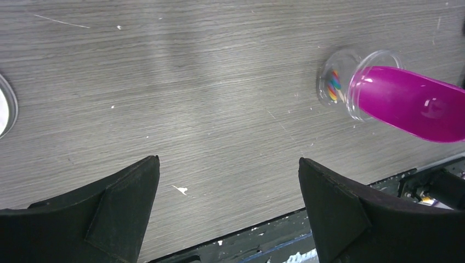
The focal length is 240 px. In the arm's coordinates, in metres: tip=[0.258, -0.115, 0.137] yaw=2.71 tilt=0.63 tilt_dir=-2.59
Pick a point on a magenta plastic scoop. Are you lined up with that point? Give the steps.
Magenta plastic scoop: at (410, 101)
Spot straight below the gripper: (187, 111)
Gap right in the picture ≈ 0.201 m
Gap up in the picture ≈ 0.017 m
Picture right, in the arm's axes = (cos(yaw), sin(yaw)) = (cos(2.71), sin(2.71)) = (-0.908, 0.418)
Picture up, in the arm's axes = (-sin(yaw), cos(yaw)) = (-0.418, -0.908)
Move = gap right × picture right + gap up × picture up = 0.201 × (-0.908, 0.418) + 0.017 × (-0.418, -0.908) = (-0.190, 0.069) m
New position = tip + move = (0.258, -0.115) + (-0.190, 0.069) = (0.068, -0.046) m
Length of the move = √((-0.190)² + 0.069²) = 0.202 m
Lined up (within 0.02 m)? 0.202 ≥ 0.02, so no
